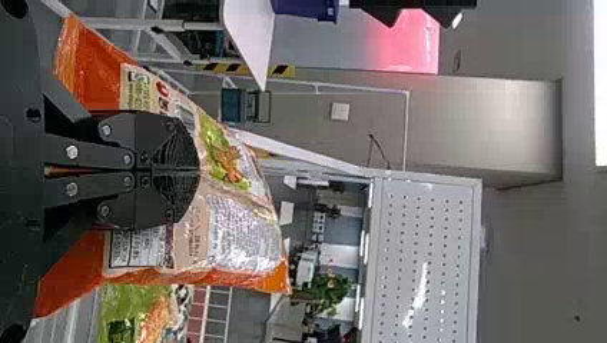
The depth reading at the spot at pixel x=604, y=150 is 5.7 ft.
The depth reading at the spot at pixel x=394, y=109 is 7.3 ft.
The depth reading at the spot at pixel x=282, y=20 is 8.3 ft.
